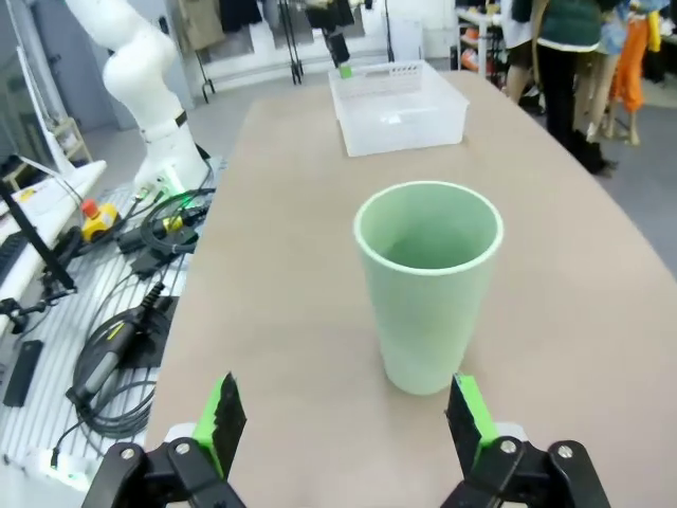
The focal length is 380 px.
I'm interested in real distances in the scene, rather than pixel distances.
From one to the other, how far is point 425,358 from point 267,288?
0.22 m

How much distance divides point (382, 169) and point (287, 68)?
3.71 meters

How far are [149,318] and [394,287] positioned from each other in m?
0.51

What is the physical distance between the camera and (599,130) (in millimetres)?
2262

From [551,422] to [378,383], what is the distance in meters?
0.15

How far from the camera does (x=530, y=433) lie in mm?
262

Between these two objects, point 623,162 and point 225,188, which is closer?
point 225,188

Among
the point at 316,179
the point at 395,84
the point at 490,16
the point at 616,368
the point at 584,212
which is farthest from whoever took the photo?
the point at 490,16

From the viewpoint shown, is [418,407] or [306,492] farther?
[418,407]

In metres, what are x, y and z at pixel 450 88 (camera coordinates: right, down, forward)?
(0.192, -0.319, 0.625)

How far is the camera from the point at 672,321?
0.985 feet

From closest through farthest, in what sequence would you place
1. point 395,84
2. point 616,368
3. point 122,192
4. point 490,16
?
point 616,368, point 395,84, point 122,192, point 490,16

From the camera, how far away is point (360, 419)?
0.976ft

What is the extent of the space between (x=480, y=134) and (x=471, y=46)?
9.071 ft

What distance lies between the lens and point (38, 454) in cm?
41.8

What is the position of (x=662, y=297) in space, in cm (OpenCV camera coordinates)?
(35.6, 3.6, 32.3)

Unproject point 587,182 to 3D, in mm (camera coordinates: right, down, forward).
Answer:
(365, -124, 486)

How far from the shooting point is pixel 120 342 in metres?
0.52

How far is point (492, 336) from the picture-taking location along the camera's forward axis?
0.34 metres

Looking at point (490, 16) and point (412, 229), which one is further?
point (490, 16)

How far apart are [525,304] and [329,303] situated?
0.20 meters

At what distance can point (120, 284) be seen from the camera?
0.67 m

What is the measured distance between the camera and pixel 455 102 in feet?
1.80
